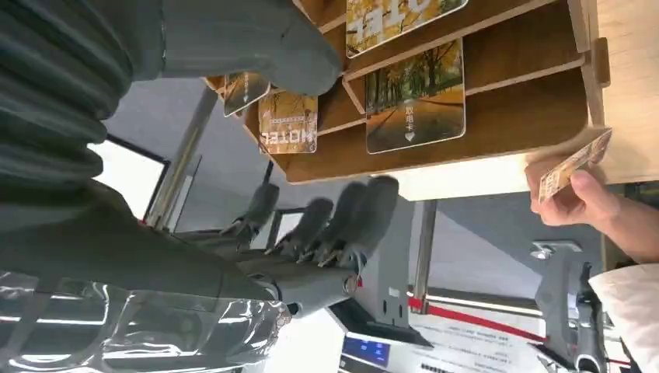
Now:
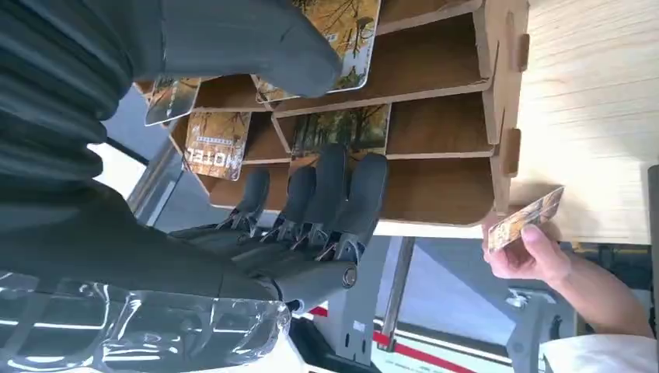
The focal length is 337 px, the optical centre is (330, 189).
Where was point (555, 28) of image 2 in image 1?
out of view
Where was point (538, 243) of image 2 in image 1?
[588, 188]
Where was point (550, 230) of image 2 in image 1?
[598, 175]
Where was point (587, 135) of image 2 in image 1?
[645, 73]
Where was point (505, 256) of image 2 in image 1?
[555, 204]
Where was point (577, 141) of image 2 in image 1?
[633, 81]
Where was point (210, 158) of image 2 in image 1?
[285, 137]
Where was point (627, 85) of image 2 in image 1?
out of view
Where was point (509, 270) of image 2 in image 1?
[559, 217]
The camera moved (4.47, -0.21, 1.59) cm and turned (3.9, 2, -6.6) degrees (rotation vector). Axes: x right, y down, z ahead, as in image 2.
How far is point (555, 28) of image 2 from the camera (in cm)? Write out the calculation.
Same point in image 1: out of view, so can't triangulate
Estimated depth ≈ 19.4 cm
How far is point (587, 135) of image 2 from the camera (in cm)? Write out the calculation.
Same point in image 1: (645, 73)
Lens distortion: small
With the camera's turn undone = (645, 73) rotated by (-3.9, -2, 6.6) degrees = (628, 135)
Disparity in x = 628 − 587 = 41 px
Pixels from centre = 628 − 330 = 298 px
Depth = (focal length × move right − pixels from centre × move ahead) ÷ disparity = (337 × 4.47 − 298 × 1.59) ÷ 41 = (1506.39 − 473.82) ÷ 41 = 1032.57 ÷ 41 = 25.2 cm
